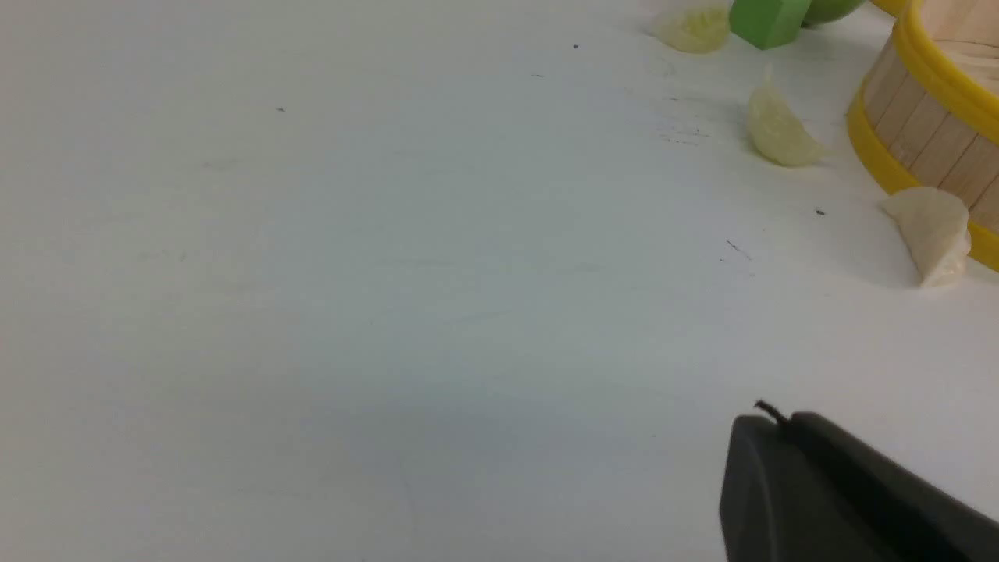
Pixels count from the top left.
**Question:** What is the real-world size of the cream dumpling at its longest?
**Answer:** 49 millimeters.

